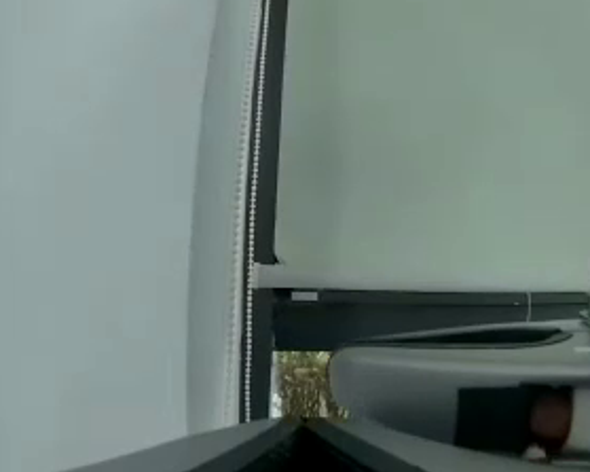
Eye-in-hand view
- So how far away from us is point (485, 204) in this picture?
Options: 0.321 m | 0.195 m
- 0.321 m
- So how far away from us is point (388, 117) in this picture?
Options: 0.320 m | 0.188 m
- 0.320 m
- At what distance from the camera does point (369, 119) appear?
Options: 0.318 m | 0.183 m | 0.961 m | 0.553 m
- 0.318 m
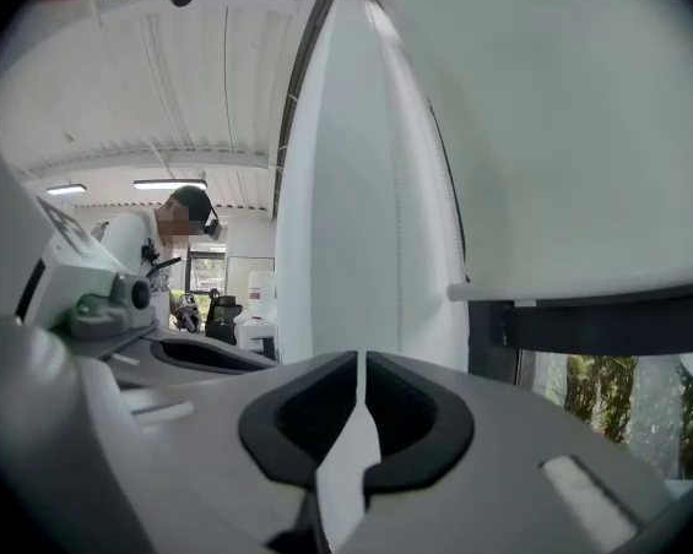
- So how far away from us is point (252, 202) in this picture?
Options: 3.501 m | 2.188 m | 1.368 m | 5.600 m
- 3.501 m
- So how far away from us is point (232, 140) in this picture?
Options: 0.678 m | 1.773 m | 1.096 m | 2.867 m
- 1.773 m
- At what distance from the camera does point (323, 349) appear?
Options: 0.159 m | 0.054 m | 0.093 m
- 0.159 m
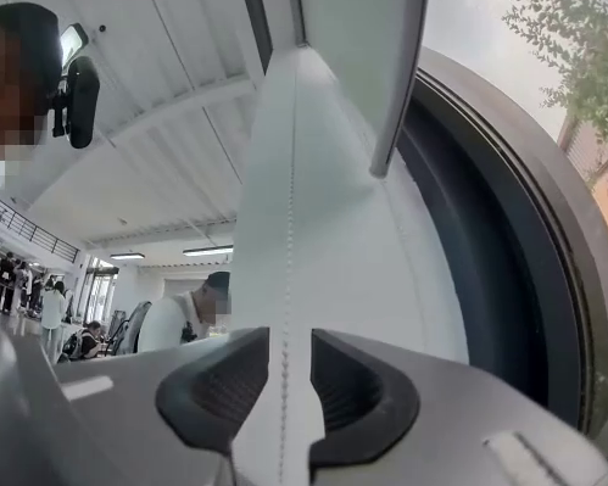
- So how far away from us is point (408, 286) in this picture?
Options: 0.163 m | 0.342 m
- 0.163 m
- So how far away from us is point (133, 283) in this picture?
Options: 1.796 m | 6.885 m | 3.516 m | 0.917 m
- 3.516 m
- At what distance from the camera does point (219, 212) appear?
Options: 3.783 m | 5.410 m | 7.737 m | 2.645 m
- 2.645 m
